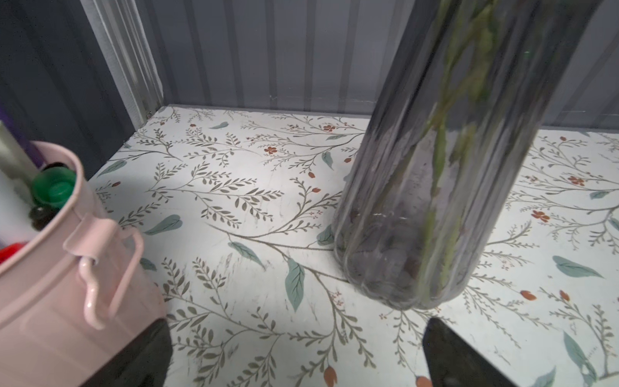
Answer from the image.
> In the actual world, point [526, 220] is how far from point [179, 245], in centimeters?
32.3 centimeters.
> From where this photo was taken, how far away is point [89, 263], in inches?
3.9 inches.
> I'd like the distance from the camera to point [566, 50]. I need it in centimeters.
9.4 centimeters.
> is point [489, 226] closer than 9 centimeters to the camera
No.
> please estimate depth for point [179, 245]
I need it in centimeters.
22.0 centimeters.
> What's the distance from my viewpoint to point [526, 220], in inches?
10.2 inches.
